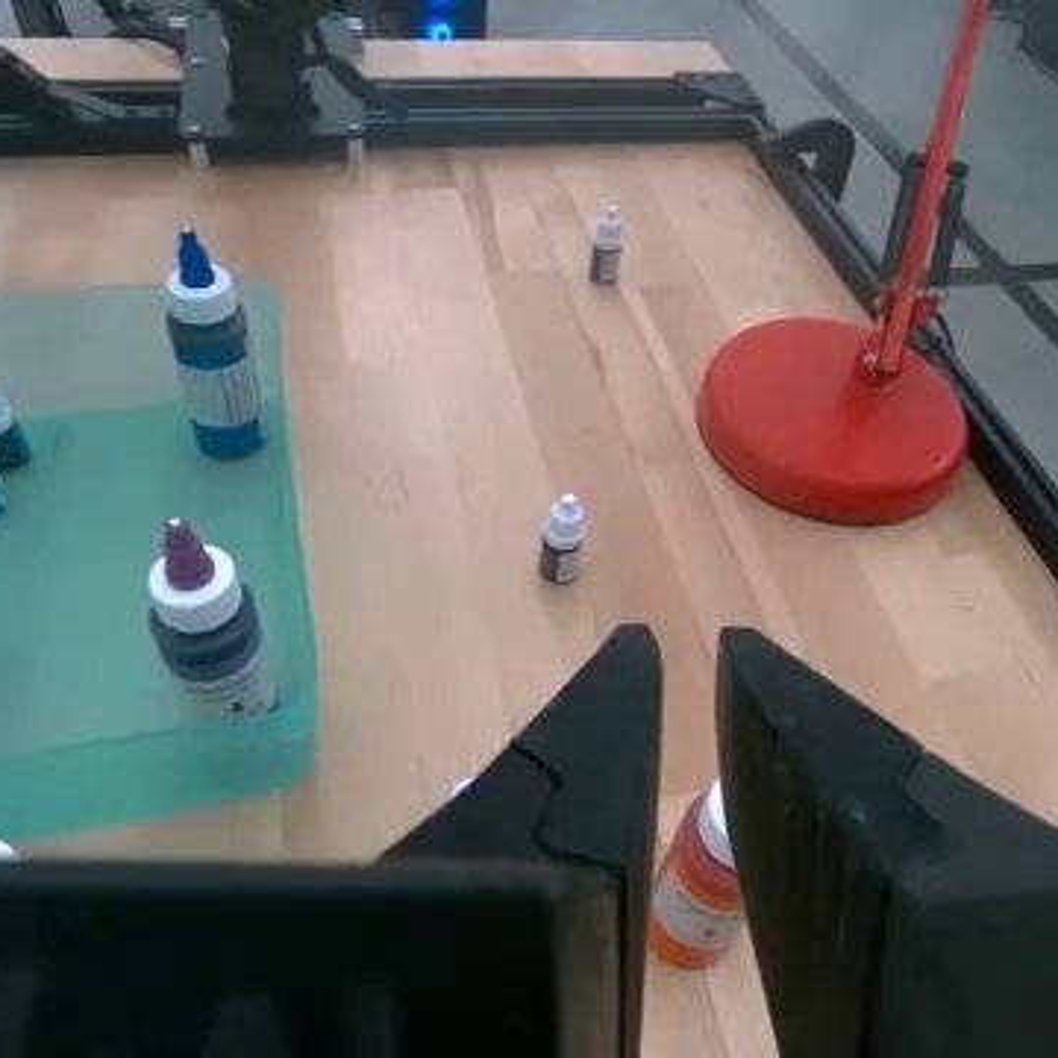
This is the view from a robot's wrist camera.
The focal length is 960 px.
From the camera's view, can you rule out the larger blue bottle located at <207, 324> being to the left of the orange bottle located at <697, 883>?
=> no
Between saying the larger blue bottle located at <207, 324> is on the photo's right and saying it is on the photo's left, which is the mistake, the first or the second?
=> the first
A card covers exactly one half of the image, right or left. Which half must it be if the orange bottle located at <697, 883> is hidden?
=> right
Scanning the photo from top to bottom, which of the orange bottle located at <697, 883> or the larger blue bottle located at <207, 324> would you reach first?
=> the larger blue bottle
